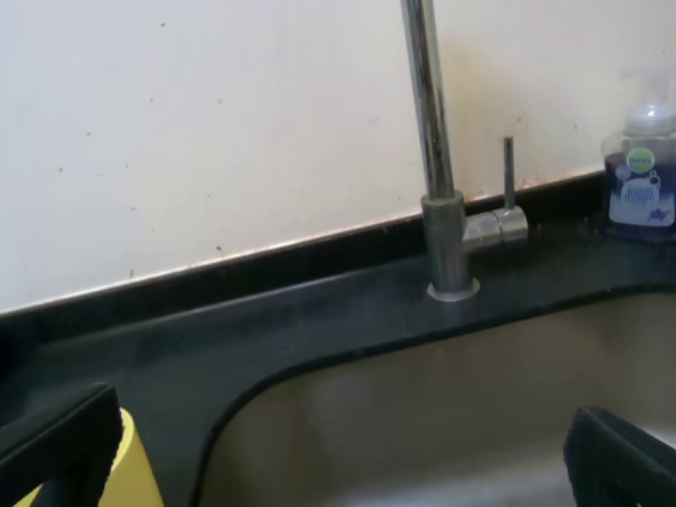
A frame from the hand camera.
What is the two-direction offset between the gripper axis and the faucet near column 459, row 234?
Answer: right 3.5 in, down 3.4 in
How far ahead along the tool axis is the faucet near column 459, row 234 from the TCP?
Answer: 10.5 in
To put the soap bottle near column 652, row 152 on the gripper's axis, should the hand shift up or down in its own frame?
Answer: down
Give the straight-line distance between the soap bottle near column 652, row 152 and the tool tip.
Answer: 16.0 in
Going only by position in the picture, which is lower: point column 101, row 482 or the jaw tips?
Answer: point column 101, row 482
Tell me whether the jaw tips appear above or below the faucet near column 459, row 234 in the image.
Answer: below
